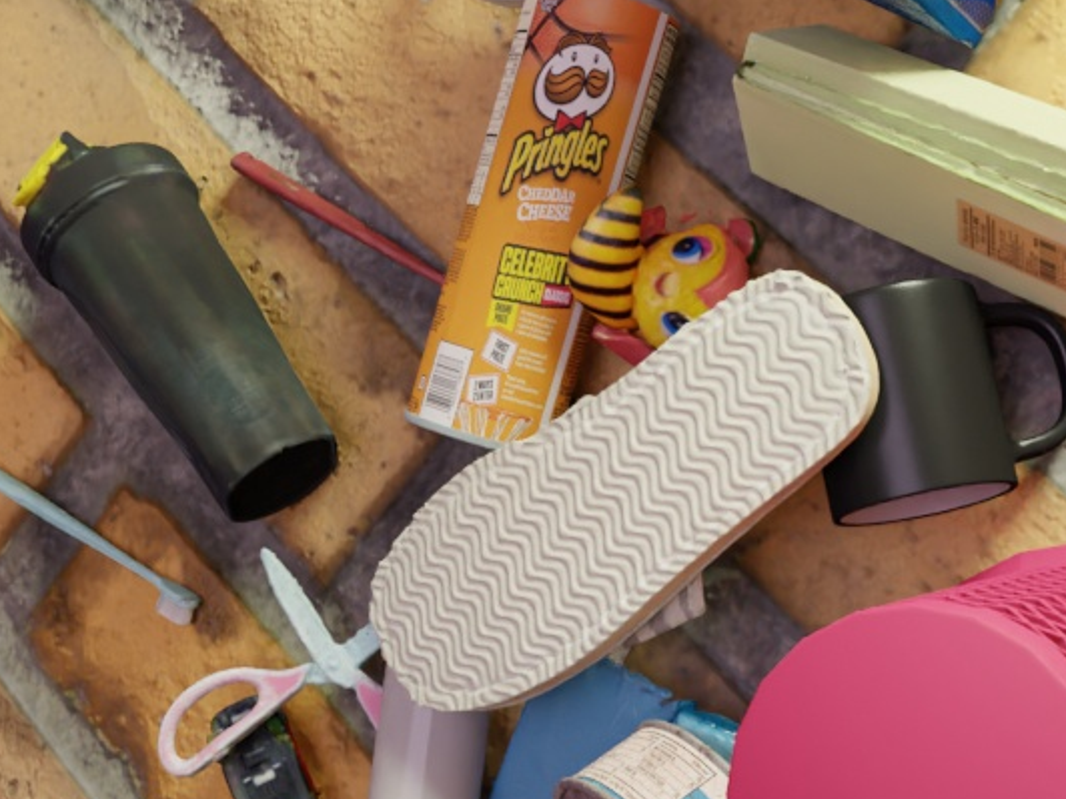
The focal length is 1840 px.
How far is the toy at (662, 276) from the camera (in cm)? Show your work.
Edges: (592, 335), (748, 220)
Physical span across the line of sight: about 8.8 cm
Apparent span = sqrt((748 - 592)^2 + (335 - 220)^2) = 194 px
Distance = focal length * physical span / apparent span = 1840 * 8.8 / 194 = 83.5 cm
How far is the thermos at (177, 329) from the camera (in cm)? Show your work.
Edges: (53, 144), (320, 485)
Physical span across the line of sight: about 22.5 cm
Apparent span = sqrt((320 - 53)^2 + (485 - 144)^2) = 433 px
Distance = focal length * physical span / apparent span = 1840 * 22.5 / 433 = 95.6 cm
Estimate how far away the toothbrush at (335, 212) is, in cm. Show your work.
Edges: (232, 156), (444, 281)
Physical span across the line of sight: about 12.7 cm
Apparent span = sqrt((444 - 232)^2 + (281 - 156)^2) = 246 px
Distance = focal length * physical span / apparent span = 1840 * 12.7 / 246 = 95.0 cm
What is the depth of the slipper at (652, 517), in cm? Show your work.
Edges: (384, 661), (867, 341)
Physical span across the line of sight: about 25.0 cm
Apparent span = sqrt((867 - 384)^2 + (661 - 341)^2) = 579 px
Distance = focal length * physical span / apparent span = 1840 * 25.0 / 579 = 79.4 cm
